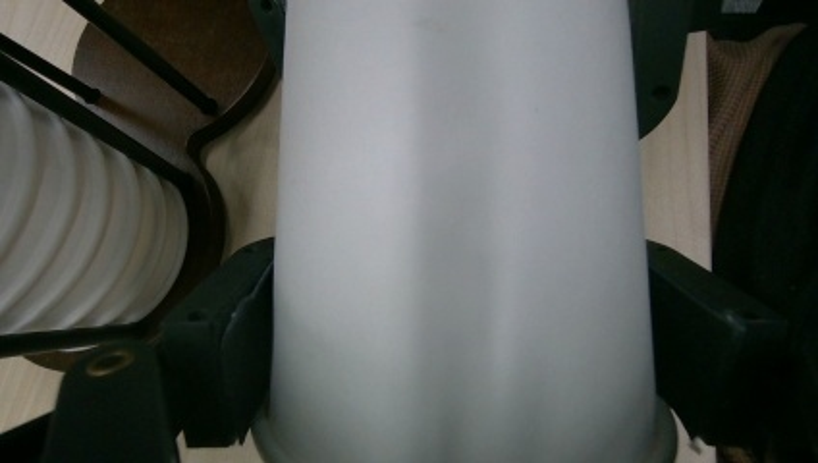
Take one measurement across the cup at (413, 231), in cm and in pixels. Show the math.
Actual size: about 5.9 cm
Edge pixels: (276, 231), (643, 231)
Size in the image = 643 - 276 = 367 px
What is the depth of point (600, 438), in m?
0.061
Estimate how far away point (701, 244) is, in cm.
16.1
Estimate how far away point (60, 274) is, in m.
0.127
